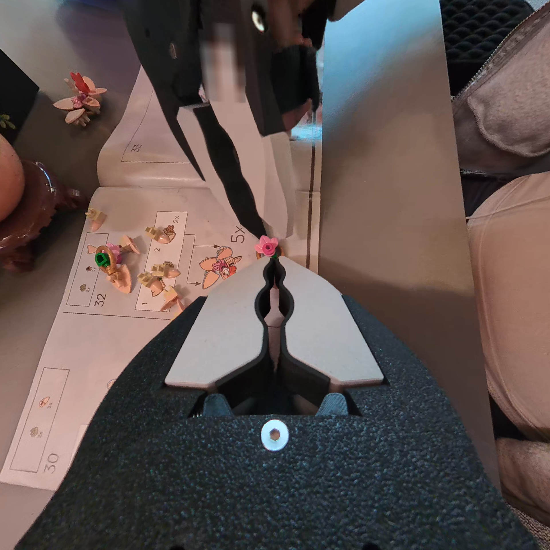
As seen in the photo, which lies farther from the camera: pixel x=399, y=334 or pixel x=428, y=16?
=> pixel x=428, y=16
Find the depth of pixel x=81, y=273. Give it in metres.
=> 0.167 m
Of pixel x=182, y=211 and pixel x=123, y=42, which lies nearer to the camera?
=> pixel x=182, y=211
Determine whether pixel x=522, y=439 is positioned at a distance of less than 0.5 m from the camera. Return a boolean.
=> true
